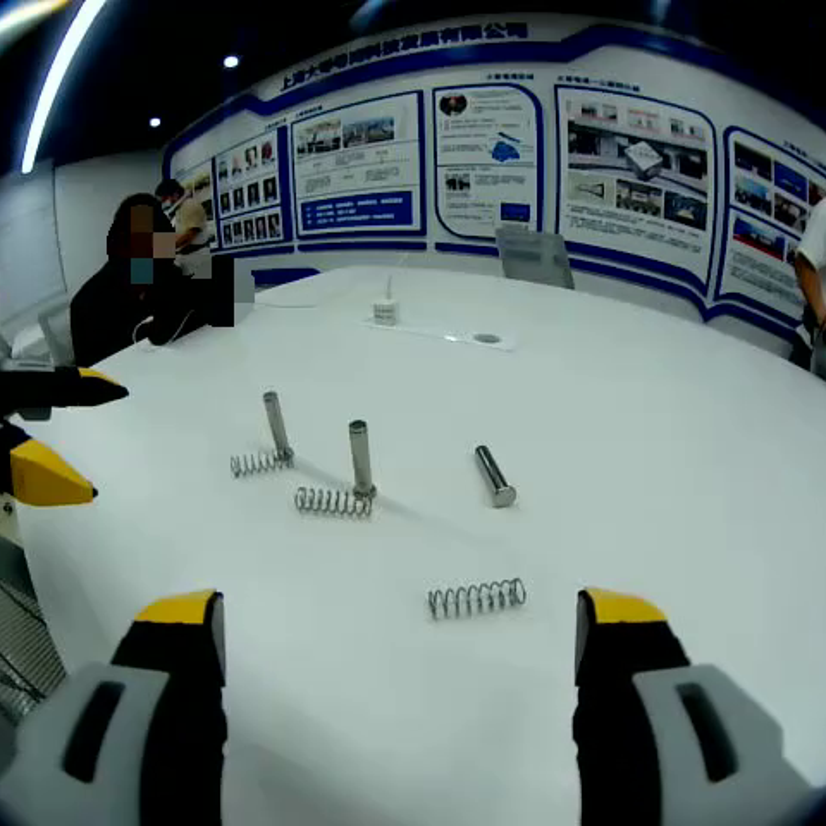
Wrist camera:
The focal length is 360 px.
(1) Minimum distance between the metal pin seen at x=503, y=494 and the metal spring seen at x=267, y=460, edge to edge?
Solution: 5.8 in
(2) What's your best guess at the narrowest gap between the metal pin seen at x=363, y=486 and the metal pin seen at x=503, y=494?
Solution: 3.0 in
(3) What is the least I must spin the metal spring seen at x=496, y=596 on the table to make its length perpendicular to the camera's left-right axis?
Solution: 87 degrees
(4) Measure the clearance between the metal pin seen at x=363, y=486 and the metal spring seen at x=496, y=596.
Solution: 3.4 in
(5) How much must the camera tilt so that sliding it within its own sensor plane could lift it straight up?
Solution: 31 degrees
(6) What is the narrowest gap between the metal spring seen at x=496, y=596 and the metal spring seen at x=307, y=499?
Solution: 2.9 in
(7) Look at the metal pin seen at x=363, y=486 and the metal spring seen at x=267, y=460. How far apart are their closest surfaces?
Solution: 2.6 in
